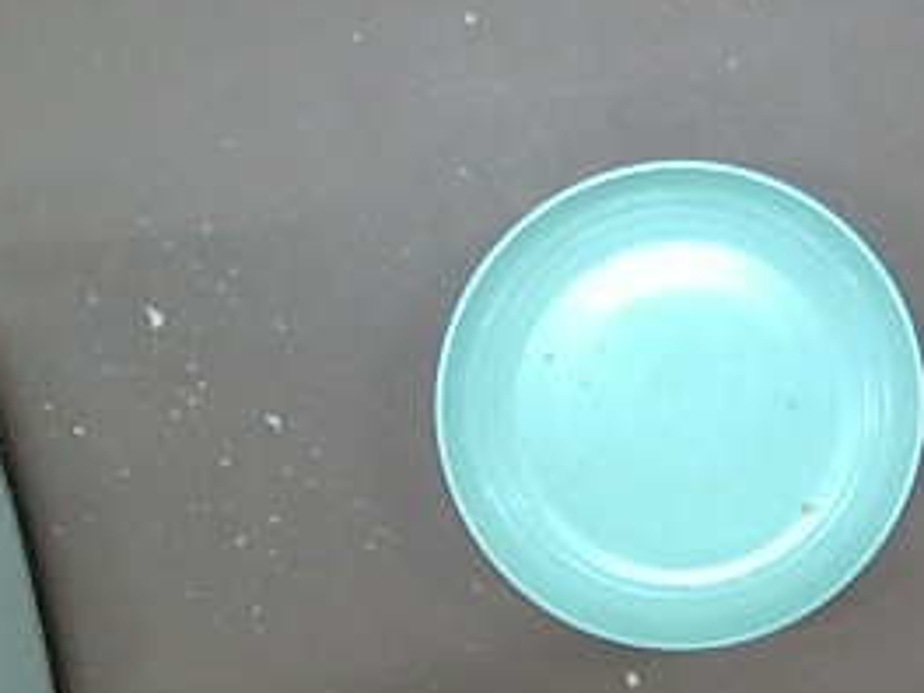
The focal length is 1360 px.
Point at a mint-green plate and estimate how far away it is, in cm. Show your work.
Pixel: (684, 400)
Endpoints: (682, 162), (682, 649)
Span in the image = 649 − 162 = 487 px
Actual span ≈ 20.0 cm
Depth = focal length × actual span ÷ span in the image = 1360 × 20.0 ÷ 487 = 55.9 cm
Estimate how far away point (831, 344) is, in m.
0.563
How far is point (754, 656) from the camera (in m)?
0.587
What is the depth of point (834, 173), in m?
0.566
